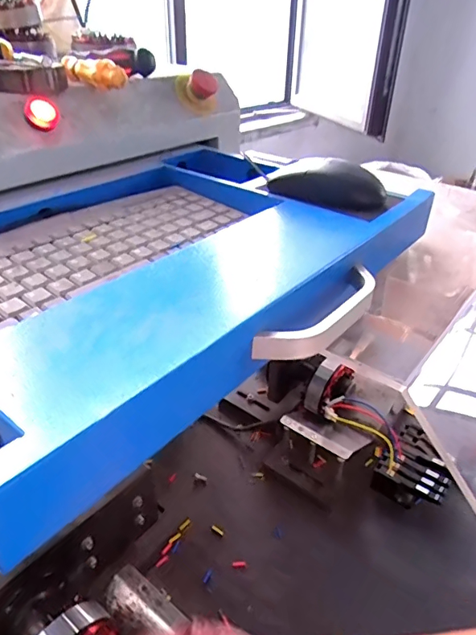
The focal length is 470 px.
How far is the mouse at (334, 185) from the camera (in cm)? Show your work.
Opposite edges: (266, 179), (387, 199)
Actual size ≈ 11.9 cm
Size in pixels = √((387 - 266)² + (199 - 179)²) = 123 px
Distance from the camera = focal length · actual size / size in pixels = 470 · 11.9 / 123 = 45.5 cm
